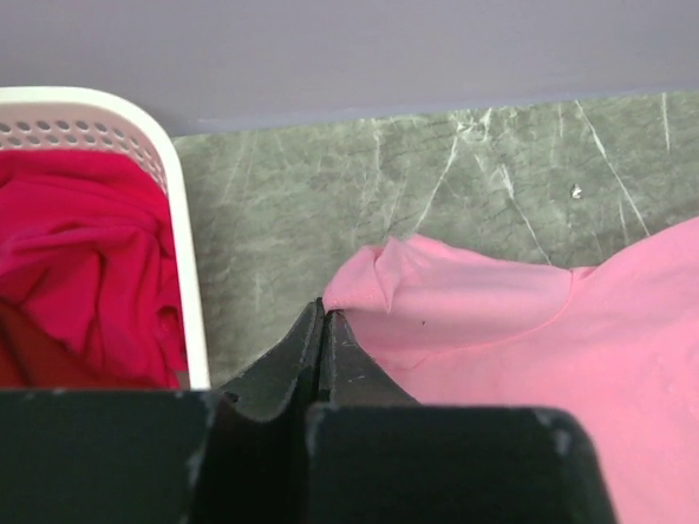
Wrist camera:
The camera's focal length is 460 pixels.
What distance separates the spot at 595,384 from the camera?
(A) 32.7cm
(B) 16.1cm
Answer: A
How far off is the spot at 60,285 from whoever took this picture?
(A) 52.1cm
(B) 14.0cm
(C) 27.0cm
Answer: C
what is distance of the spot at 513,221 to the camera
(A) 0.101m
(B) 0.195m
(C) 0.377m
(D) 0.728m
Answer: C
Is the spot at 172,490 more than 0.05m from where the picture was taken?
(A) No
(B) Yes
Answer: A
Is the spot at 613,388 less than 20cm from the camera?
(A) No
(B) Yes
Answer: A
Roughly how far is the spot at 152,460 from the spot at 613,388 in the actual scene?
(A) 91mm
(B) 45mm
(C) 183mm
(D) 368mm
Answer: D
